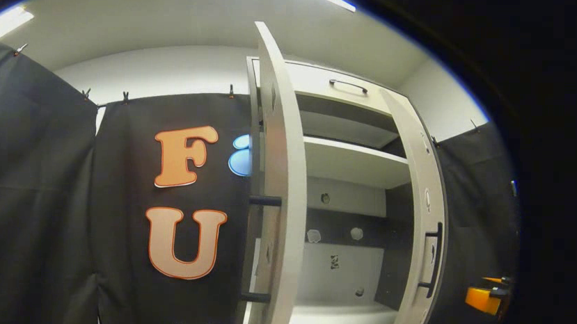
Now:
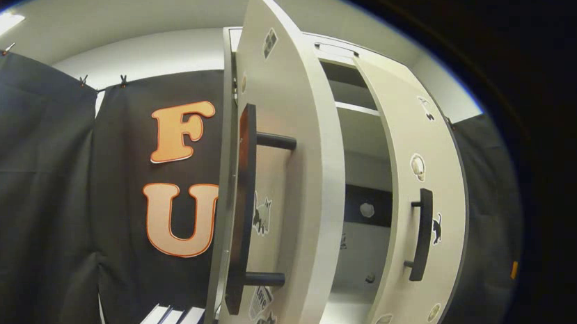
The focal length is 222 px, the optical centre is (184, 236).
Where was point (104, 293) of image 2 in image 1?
[103, 315]
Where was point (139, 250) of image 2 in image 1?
[139, 273]
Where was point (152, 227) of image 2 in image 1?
[155, 250]
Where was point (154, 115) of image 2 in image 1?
[157, 137]
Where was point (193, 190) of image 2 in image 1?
[197, 215]
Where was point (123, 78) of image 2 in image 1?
[125, 95]
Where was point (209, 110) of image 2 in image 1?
[213, 136]
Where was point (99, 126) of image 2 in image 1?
[100, 145]
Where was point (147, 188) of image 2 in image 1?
[150, 212]
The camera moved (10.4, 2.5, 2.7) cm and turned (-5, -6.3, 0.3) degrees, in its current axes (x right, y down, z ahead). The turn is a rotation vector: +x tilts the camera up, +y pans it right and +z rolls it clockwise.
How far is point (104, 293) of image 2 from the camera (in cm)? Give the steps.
Same point in image 1: (103, 315)
Lens distortion: too large to triangulate
Depth ≈ 92.8 cm
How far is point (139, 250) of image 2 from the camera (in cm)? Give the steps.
Same point in image 1: (139, 273)
Lens distortion: too large to triangulate
Depth ≈ 90.4 cm
